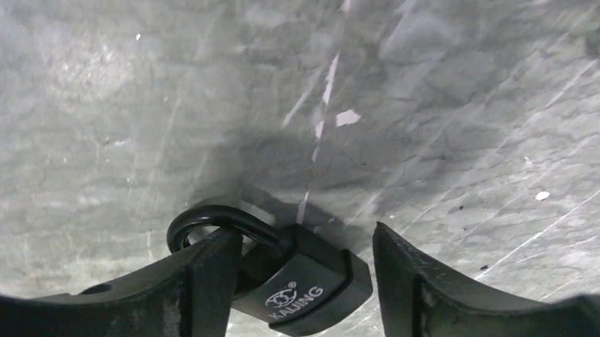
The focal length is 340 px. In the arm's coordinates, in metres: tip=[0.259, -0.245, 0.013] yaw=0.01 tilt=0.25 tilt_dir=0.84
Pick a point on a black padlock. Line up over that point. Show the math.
Black padlock: pixel (303, 284)
Spot straight below the gripper: (306, 227)
Offset right in the image ≈ -0.004 m
Offset up in the image ≈ -0.015 m
Image right, in the arm's axes = (cos(yaw), sin(yaw)) = (cos(0.01), sin(0.01)) = (1.000, 0.010)
Image up, in the arm's axes = (-sin(yaw), cos(yaw)) = (-0.010, 1.000)
Move = offset right × image right + offset up × image up = -0.004 × (1.000, 0.010) + (-0.015) × (-0.010, 1.000) = (-0.004, -0.015) m
Goal = tip + move = (0.259, -0.245) + (-0.004, -0.015) = (0.255, -0.260) m
Distance to move = √((-0.004)² + (-0.015)²) = 0.016 m
Lined up already (within 0.02 m)? 0.016 < 0.02, so yes
